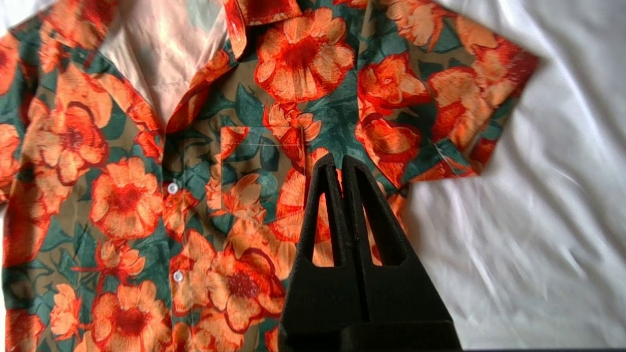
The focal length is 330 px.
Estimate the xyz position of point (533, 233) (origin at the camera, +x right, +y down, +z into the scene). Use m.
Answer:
(0.209, 0.054, 0.306)

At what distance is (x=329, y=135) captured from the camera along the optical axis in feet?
1.11

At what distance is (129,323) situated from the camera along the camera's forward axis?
1.268 ft

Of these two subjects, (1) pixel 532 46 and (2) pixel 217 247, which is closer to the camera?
(1) pixel 532 46

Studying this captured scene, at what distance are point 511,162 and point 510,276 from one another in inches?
4.31

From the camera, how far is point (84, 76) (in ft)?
1.25

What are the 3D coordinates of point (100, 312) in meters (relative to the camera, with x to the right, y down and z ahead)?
(-0.254, 0.163, 0.391)

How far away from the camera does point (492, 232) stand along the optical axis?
0.31 m

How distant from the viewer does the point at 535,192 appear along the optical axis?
0.30 m

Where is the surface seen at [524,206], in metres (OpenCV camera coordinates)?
(0.201, 0.029, 0.307)

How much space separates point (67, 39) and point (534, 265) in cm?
55.5

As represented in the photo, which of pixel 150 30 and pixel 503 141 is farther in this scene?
pixel 150 30

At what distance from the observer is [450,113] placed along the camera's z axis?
314mm

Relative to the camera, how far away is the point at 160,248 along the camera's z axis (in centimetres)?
38.1

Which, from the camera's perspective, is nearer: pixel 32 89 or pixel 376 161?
pixel 376 161

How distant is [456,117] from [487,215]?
0.327 ft

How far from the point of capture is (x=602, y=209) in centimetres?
29.5

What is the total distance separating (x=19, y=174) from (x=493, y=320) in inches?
22.06

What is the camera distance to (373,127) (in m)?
0.32

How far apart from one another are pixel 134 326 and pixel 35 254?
0.16 meters

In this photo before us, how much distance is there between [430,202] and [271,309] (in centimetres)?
20.2
